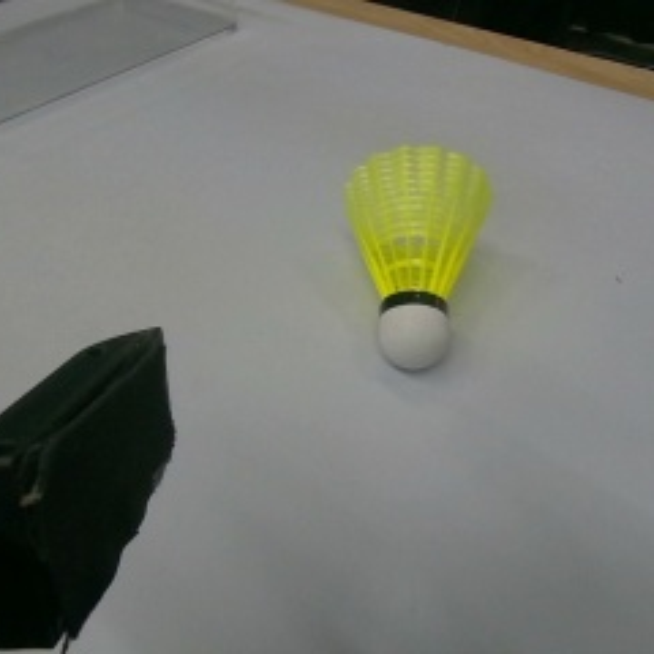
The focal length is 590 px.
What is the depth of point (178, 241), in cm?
29.1
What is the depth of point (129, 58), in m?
0.446
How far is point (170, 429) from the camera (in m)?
0.088
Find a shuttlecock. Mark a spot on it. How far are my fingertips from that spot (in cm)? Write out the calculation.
Where the fingertips would meet: at (411, 361), depth ≈ 11.2 cm
Shuttlecock: at (418, 194), depth ≈ 23.6 cm
Forward = object depth − fingertip depth = 23.6 − 11.2 = 12.4 cm
Right of the fingertips ≈ 1.3 cm
Down from the fingertips ≈ -5.9 cm
Distance = √(forward² + right² + down²) = √(12.4² + 1.3² + (-5.9)²) = 13.8 cm
